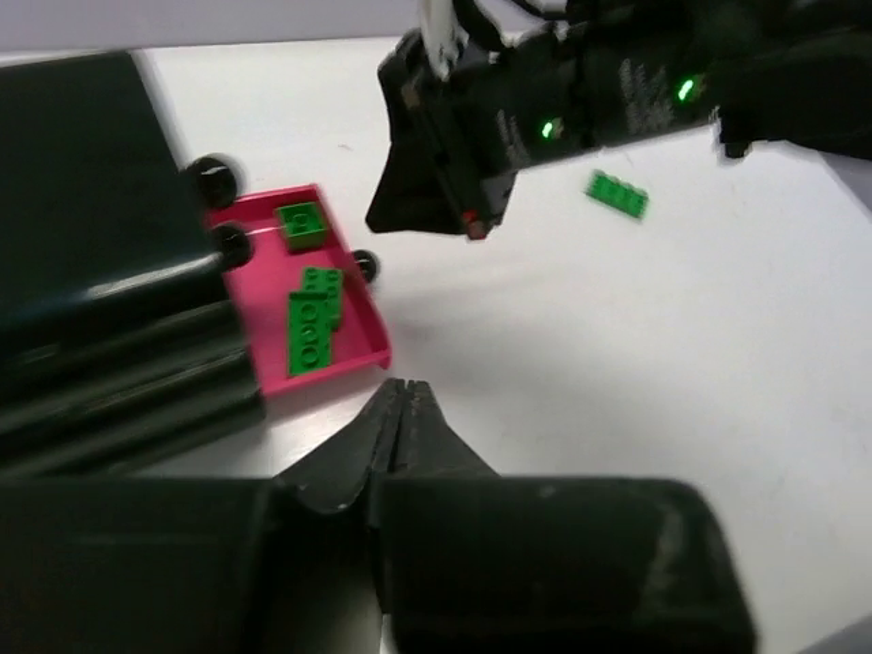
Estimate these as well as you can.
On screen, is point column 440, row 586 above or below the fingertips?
Point column 440, row 586 appears below the fingertips in the camera image.
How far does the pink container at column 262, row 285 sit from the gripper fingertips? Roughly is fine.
315 mm, roughly.
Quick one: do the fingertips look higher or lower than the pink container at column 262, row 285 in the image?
In the image, the fingertips appear lower than the pink container at column 262, row 285.
